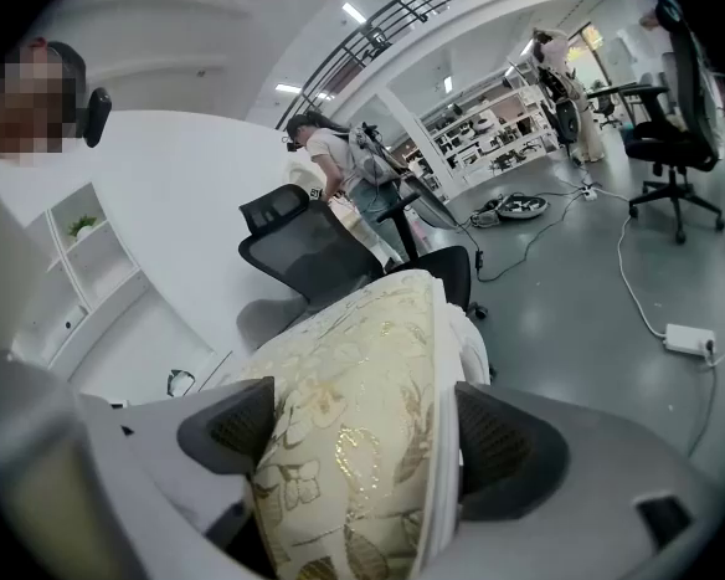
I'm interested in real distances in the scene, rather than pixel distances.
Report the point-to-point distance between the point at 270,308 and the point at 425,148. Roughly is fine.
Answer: 3.52 metres
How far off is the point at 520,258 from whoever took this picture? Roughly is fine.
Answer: 1.00 metres
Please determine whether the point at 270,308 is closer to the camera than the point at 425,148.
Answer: Yes
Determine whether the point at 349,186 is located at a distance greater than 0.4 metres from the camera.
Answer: Yes
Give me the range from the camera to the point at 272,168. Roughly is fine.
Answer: 1.48 metres
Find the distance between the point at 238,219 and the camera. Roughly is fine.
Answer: 1.16 metres
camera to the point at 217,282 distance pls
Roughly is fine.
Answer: 0.96 metres
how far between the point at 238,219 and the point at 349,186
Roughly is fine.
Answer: 0.82 metres
